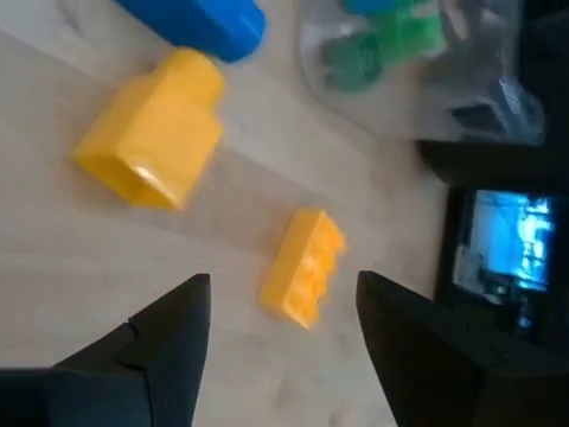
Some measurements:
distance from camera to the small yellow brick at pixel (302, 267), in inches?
Roughly 8.5 in from the viewpoint.
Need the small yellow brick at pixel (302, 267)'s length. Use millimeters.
About 67 mm.
